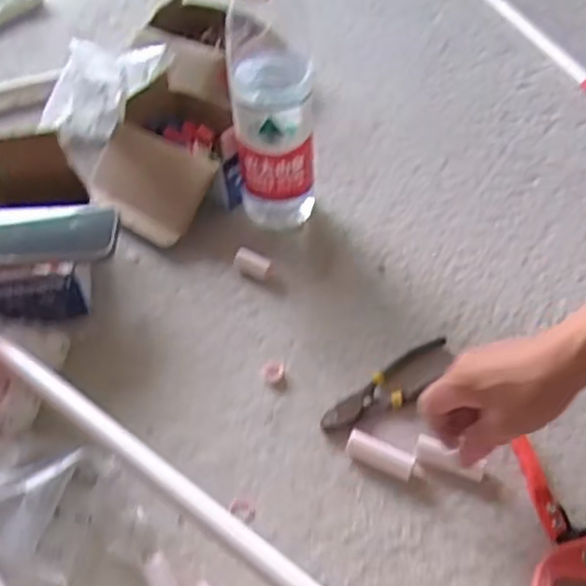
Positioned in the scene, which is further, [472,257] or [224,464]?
[472,257]

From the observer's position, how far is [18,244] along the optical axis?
0.723 m

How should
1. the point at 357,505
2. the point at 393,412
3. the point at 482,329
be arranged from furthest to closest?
1. the point at 482,329
2. the point at 393,412
3. the point at 357,505

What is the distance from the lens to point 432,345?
674 millimetres

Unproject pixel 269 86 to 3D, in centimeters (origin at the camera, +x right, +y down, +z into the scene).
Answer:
(-2.4, -22.1, 71.5)

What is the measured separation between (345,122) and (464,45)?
0.312 meters

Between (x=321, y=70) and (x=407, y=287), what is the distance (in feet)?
1.494

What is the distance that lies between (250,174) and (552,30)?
686 millimetres

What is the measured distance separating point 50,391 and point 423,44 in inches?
33.20

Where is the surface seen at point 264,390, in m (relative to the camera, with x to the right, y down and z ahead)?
(-0.027, 0.096, 0.665)

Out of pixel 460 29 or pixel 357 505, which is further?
pixel 460 29

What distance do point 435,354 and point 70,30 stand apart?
90.0 cm

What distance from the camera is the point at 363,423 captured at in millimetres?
635

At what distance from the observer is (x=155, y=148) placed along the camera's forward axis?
2.756 feet

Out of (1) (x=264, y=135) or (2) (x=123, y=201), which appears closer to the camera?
(1) (x=264, y=135)

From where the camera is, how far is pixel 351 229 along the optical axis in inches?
32.00

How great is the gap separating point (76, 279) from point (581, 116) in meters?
0.729

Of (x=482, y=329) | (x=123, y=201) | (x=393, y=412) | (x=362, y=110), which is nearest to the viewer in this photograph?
(x=393, y=412)

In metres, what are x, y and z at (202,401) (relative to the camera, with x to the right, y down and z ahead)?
(-0.089, 0.107, 0.669)

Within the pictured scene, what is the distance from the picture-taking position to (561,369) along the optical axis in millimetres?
470

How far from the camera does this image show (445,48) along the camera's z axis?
1.113 metres

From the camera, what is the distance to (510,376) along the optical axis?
19.12 inches

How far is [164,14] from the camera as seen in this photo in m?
1.128
